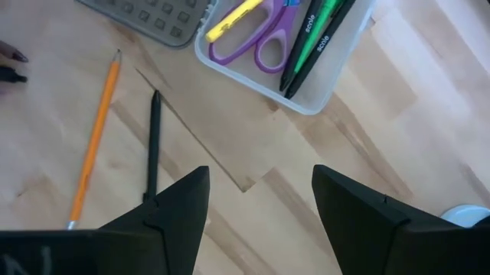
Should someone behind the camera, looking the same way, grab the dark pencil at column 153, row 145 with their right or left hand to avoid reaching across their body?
left

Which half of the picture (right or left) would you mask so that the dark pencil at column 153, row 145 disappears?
left

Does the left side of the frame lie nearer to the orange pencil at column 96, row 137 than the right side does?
yes

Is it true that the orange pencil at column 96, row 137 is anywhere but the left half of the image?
no

